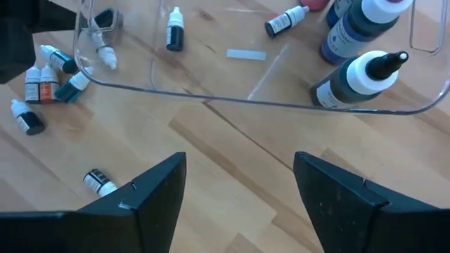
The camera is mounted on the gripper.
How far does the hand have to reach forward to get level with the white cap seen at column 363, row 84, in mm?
about 54 mm

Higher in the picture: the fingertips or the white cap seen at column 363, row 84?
the white cap seen at column 363, row 84

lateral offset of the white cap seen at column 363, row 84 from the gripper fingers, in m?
right 0.081 m

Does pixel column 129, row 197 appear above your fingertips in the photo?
no

